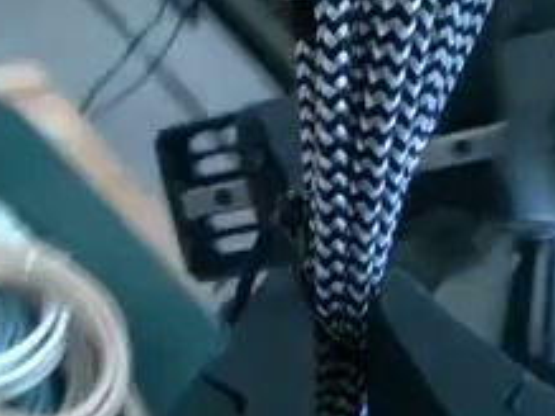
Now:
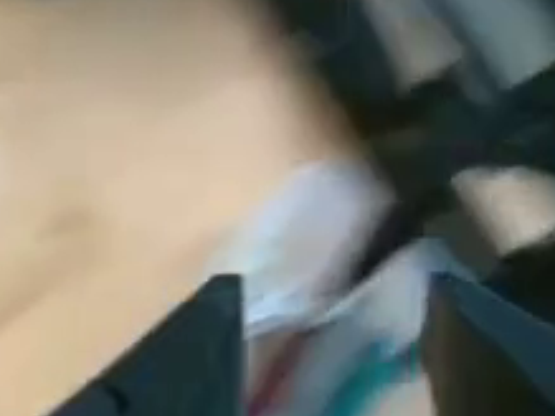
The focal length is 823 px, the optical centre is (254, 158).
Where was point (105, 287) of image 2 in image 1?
out of view
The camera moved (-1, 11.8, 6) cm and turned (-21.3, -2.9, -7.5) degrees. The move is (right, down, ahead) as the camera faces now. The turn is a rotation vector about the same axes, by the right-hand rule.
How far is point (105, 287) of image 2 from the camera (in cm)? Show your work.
Same point in image 1: out of view, so can't triangulate
Depth ≈ 43.2 cm
